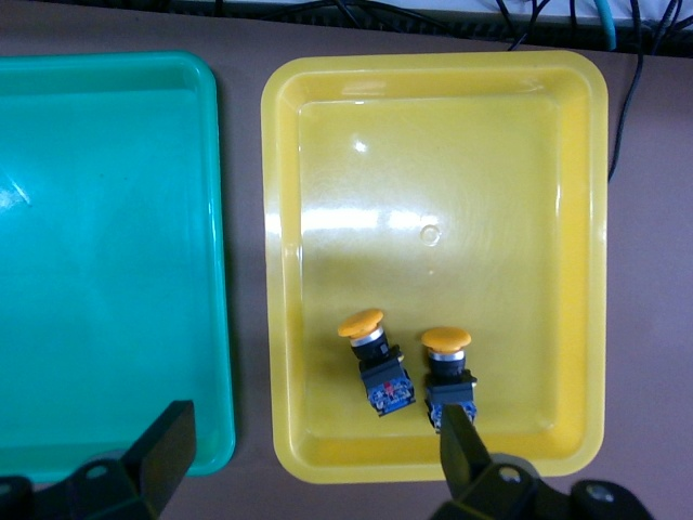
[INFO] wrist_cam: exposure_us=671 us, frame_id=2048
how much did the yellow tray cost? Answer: Can't tell from a photo
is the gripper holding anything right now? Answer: Doesn't look like it, jaws are open
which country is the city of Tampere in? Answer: Finland
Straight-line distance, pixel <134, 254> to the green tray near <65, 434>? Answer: 168 millimeters
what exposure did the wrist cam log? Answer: 671 us
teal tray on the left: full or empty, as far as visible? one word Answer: Empty
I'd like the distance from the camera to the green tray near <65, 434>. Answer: 355 millimeters
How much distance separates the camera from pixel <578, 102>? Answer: 322 millimeters
